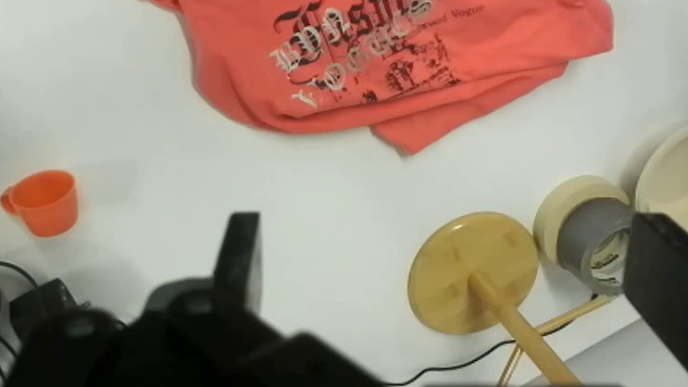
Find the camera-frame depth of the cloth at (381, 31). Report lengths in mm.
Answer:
roughly 649 mm
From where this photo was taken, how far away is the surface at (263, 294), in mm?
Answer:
roughly 766 mm
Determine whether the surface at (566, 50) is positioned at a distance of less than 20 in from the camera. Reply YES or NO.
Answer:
NO
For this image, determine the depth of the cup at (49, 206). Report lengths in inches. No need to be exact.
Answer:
roughly 23 in
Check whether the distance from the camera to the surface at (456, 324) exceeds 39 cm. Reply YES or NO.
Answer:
YES
